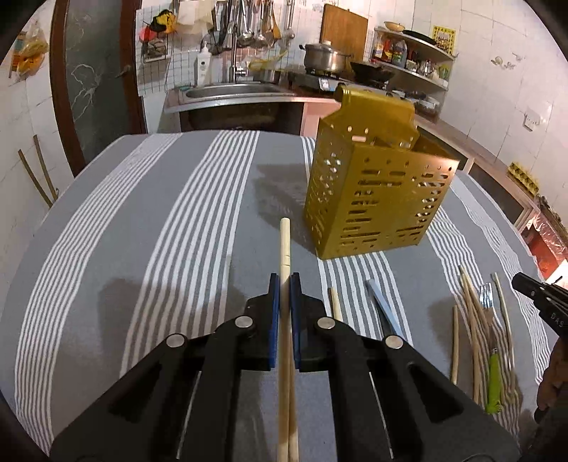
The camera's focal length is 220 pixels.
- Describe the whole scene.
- This is a kitchen with a table in the foreground, covered by a grey and white striped cloth. A gold-coloured, box-like container and several long, thin sticks and utensils lie on it, with parts of a black gripper in view. Behind the table are a sink, hanging utensils, cookware and shelves against tiled walls.
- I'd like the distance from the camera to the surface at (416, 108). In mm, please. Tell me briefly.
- From where the picture was taken, the surface at (416, 108) is about 1363 millimetres away.
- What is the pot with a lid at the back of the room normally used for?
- It is normally used for cooking food such as soups or stews.
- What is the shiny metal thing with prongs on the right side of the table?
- A fork
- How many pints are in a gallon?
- Eight pints
